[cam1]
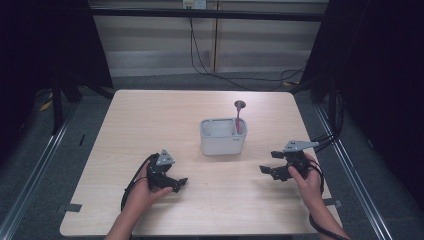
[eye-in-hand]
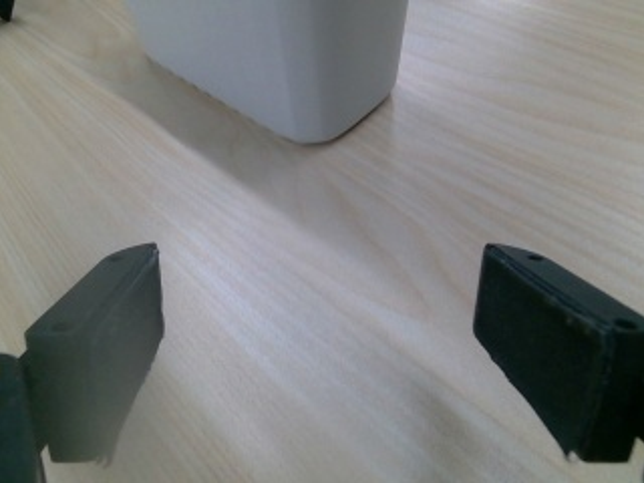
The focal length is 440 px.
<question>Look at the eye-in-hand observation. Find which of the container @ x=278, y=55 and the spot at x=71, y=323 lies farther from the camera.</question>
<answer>The container @ x=278, y=55, I'd say.</answer>
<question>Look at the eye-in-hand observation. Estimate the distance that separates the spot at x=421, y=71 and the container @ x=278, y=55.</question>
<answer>Roughly 9.7 cm in a straight line.</answer>
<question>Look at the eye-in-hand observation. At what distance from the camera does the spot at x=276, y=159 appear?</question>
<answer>Looks like 19.4 cm.</answer>
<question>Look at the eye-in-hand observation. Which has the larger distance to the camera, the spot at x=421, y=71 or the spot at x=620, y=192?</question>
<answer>The spot at x=421, y=71 is further.</answer>
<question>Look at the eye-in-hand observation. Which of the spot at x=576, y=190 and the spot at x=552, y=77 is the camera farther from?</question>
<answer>The spot at x=552, y=77 is more distant.</answer>
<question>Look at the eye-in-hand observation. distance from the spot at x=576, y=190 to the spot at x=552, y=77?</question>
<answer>They're about 7.1 cm apart.</answer>
